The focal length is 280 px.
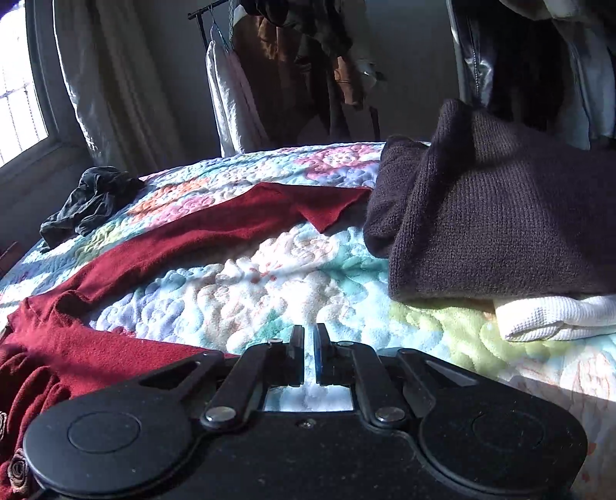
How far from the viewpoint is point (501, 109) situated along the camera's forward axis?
531 mm

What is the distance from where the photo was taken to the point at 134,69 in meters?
0.856

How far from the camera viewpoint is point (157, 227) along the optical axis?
1.293ft

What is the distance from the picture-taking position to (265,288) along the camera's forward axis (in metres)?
0.249

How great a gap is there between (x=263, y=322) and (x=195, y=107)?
120.7cm

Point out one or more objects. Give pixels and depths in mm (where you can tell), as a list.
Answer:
- crumpled dark garment (89,204): 543 mm
- folded dark brown knit (501,231): 147 mm
- folded white garment (554,315)
- curtained window (23,89)
- quilt (239,292): 250 mm
- rack (293,77): 692 mm

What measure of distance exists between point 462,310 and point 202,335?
199 mm

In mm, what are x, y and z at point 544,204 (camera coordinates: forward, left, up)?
(137, -157, 42)

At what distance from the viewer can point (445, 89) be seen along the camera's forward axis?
658mm

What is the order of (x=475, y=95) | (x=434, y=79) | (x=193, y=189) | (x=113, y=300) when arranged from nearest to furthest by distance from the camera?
(x=113, y=300) < (x=193, y=189) < (x=475, y=95) < (x=434, y=79)

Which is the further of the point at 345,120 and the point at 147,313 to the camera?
the point at 345,120

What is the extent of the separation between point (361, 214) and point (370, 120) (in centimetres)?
61.4

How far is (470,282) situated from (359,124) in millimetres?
741

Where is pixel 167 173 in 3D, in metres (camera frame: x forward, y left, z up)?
(0.686, 0.370, 0.255)

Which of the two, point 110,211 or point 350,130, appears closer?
point 110,211

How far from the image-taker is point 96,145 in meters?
0.872

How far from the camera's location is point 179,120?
43.65 inches

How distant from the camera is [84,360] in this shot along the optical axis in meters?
0.193
